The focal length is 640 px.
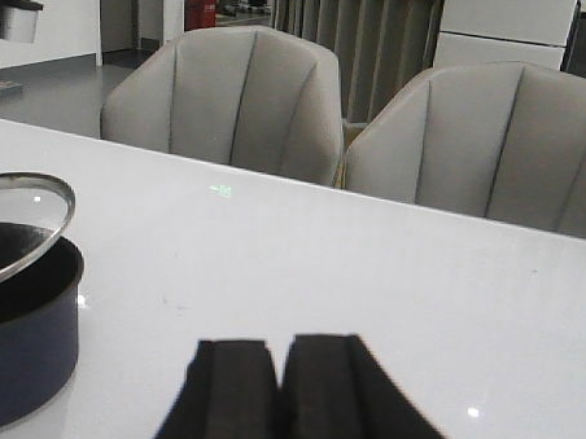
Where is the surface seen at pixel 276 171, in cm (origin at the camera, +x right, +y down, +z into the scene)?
(-3.2, -9.4, 124.9)

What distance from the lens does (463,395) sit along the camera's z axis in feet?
1.707

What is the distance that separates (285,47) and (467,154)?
1.345 feet

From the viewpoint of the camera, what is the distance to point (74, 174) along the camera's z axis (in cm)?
88.7

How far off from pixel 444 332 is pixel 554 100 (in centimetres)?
66.9

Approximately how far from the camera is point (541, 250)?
31.50 inches

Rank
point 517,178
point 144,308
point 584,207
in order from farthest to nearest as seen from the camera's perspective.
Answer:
point 517,178 > point 584,207 > point 144,308

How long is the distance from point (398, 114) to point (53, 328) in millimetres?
843

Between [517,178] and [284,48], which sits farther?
[284,48]

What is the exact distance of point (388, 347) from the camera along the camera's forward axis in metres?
0.572

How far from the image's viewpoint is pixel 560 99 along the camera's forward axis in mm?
1112

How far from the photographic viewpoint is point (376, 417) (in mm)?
90

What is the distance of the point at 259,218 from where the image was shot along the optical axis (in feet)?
2.654

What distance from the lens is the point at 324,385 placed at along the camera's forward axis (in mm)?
102

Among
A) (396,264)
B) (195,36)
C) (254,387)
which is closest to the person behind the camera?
(254,387)

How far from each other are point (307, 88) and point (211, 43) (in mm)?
237

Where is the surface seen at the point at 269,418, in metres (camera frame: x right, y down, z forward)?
(-0.003, 0.028, 0.090)

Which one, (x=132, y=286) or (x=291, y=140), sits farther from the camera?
(x=291, y=140)

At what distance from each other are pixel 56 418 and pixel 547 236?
2.125 feet

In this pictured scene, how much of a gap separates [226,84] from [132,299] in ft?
2.544

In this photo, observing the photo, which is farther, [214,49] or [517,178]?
[214,49]

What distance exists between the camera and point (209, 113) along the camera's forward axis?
50.99 inches

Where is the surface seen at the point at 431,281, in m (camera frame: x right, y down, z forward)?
(0.148, 0.067, 0.696)
